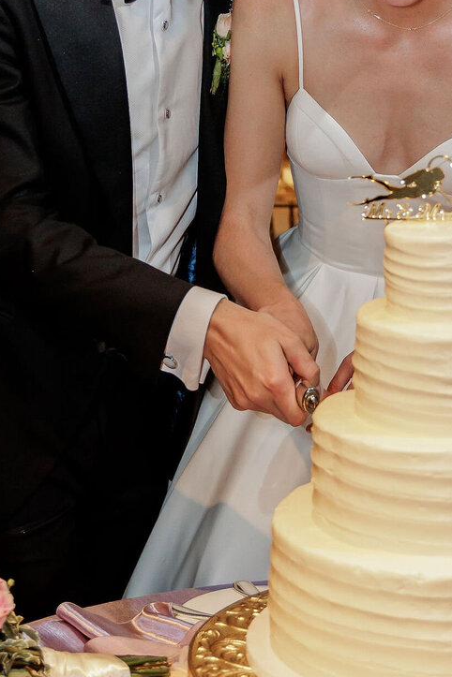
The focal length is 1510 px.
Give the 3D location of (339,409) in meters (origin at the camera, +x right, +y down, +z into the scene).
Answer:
(0.10, 0.06, 1.37)

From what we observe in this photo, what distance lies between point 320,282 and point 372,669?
4.07 feet

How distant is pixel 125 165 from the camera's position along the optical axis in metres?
2.24

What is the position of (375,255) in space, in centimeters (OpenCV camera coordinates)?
(24, -14, 244)

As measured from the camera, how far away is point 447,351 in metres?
1.25

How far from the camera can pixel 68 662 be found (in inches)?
64.2

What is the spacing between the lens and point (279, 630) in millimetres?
1379

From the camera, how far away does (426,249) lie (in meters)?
1.27

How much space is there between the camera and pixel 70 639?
1.87m

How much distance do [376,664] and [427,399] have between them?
0.73 ft

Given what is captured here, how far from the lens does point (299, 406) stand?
188 centimetres

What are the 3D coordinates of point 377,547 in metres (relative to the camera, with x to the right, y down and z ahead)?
(0.13, 0.17, 1.28)

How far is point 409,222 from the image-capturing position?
1.33 metres

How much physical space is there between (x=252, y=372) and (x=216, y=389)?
0.53m

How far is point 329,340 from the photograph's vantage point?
243 cm
